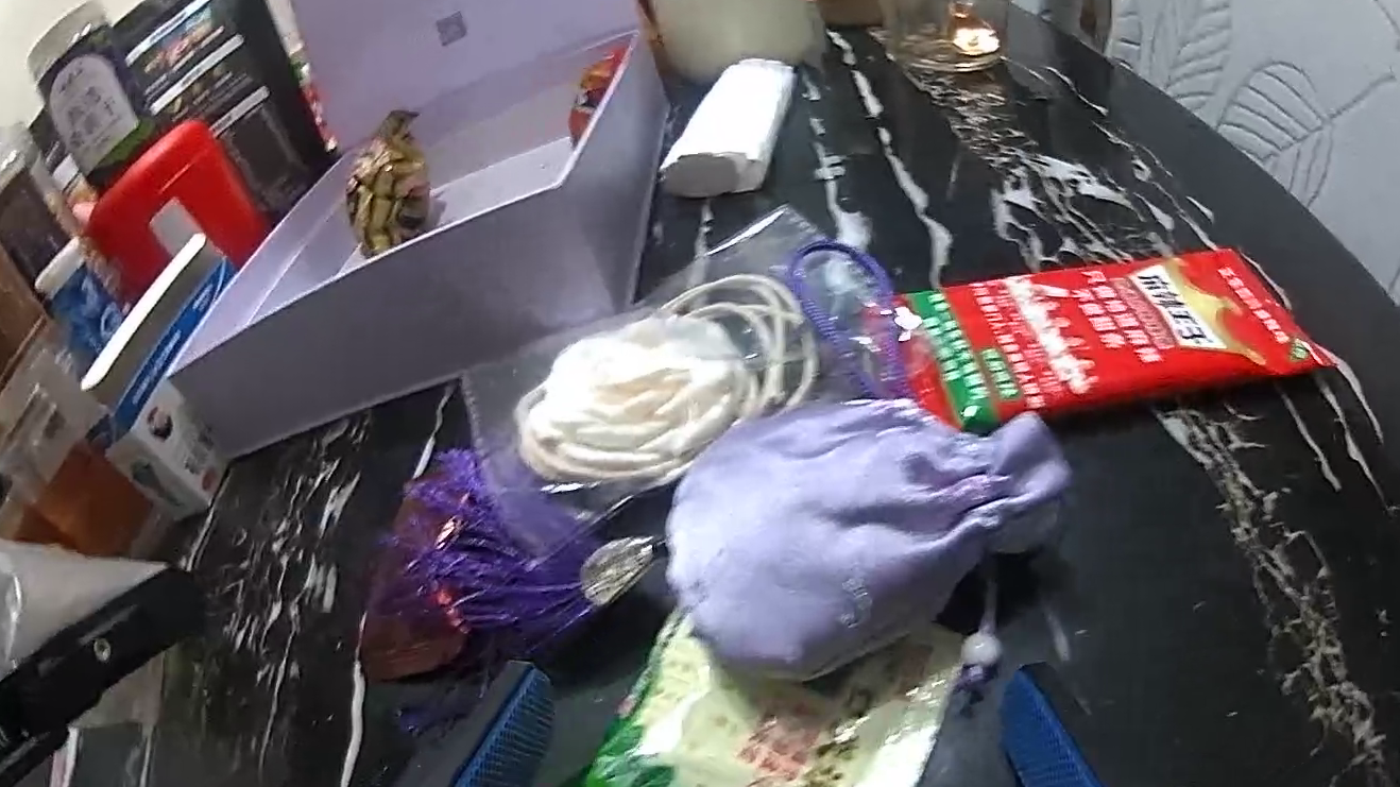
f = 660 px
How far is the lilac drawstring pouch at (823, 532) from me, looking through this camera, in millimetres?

Looks like 109 millimetres.

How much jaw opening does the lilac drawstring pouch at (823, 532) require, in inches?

1.8 inches, roughly.

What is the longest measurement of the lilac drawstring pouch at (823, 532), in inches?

Around 2.9 inches long.

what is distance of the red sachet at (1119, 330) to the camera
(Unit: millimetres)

Roughly 156 millimetres from the viewpoint.

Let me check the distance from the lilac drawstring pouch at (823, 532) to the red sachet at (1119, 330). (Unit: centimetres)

Just about 10.9 centimetres.

